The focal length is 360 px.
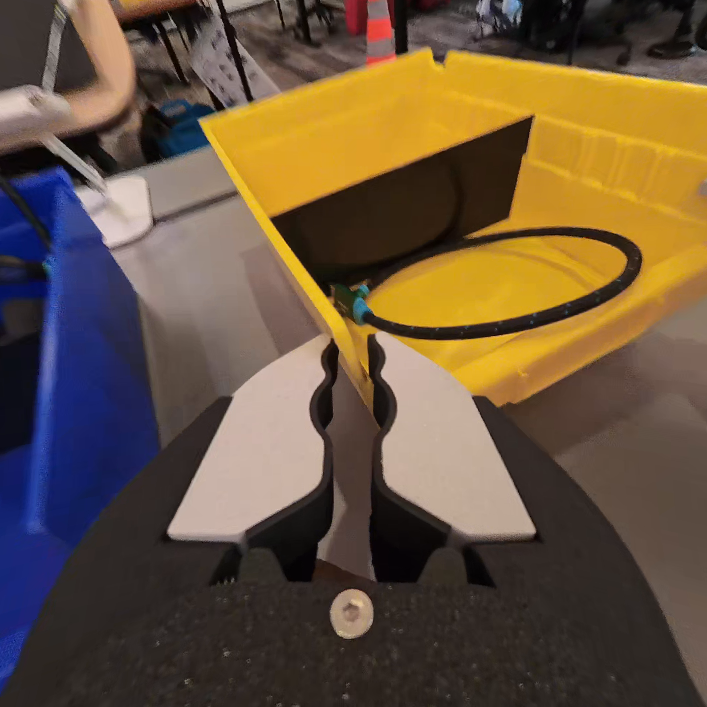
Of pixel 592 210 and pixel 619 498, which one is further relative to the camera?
pixel 592 210

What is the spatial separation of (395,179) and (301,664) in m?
0.235

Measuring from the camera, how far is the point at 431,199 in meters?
0.245

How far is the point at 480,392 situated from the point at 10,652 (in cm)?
19.1

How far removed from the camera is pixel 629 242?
0.187 meters

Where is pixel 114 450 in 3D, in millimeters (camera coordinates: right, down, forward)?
(-106, 43, 160)

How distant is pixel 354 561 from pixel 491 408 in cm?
12.3

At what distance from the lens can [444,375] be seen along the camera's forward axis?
3.99 inches

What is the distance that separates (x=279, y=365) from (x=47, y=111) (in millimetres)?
332

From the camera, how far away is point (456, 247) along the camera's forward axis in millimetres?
265

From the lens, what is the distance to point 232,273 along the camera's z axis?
13.06 inches

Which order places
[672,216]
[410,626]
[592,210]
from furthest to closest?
[592,210]
[672,216]
[410,626]

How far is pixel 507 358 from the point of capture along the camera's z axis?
0.477ft

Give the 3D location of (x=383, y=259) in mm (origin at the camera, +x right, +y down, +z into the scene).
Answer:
(22, -68, 262)

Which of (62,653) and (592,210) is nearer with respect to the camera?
(62,653)

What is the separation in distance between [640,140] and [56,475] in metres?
0.305

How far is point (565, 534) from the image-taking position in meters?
0.061

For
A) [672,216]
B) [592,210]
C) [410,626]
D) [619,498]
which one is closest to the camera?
[410,626]

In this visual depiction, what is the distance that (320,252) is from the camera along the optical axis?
23.8 centimetres

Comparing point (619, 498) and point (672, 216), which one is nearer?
point (619, 498)

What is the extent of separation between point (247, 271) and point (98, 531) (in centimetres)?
29.1

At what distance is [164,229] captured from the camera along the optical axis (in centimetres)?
40.0

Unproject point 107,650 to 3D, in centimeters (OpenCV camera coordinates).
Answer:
(-3.1, 3.8, 4.5)
